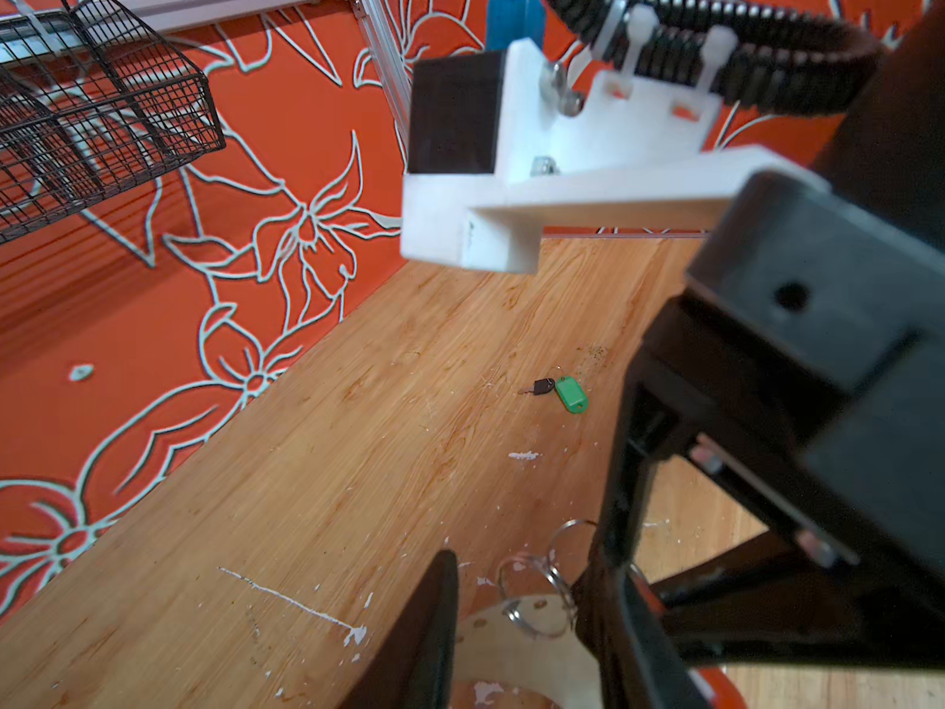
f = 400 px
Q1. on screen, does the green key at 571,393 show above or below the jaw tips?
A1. above

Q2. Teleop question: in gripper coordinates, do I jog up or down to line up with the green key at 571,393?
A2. down

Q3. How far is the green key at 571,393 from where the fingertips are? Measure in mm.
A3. 311 mm

